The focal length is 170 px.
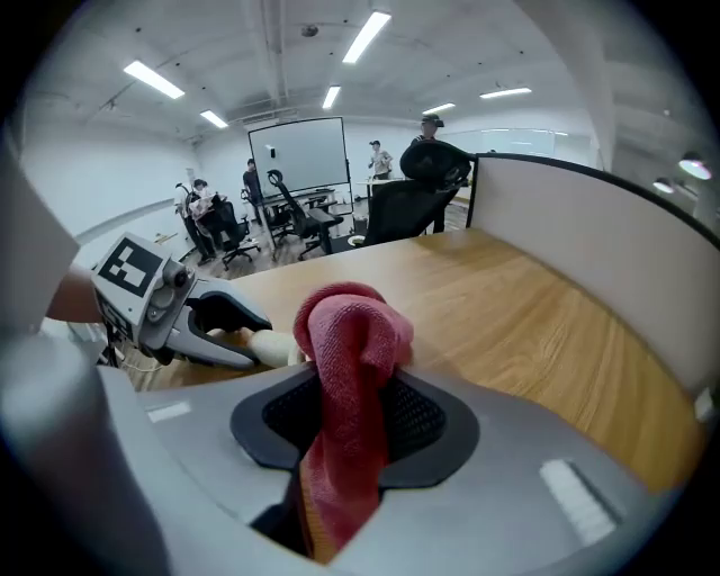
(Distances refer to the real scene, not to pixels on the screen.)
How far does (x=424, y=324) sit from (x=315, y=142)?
102.68 inches

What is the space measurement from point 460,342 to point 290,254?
259.3 centimetres

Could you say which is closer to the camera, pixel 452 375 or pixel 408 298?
pixel 452 375

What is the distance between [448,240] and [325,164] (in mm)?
2316

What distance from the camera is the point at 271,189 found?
200.3 cm

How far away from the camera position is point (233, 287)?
0.653 feet

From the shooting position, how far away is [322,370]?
7.5cm

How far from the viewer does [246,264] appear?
236.5cm

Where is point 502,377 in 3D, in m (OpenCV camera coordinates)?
(0.156, 0.103, 0.137)

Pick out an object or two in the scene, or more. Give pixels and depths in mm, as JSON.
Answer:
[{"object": "pink cloth", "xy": [347, 383], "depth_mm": 75}]

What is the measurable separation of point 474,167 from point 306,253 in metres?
2.24

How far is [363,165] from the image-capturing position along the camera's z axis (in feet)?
14.28

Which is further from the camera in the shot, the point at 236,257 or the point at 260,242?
the point at 260,242

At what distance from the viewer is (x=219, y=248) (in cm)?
208.4

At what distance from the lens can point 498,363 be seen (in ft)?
0.49

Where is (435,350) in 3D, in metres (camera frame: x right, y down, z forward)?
(0.091, 0.079, 0.180)

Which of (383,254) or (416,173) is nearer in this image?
(383,254)

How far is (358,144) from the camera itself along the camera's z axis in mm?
4031
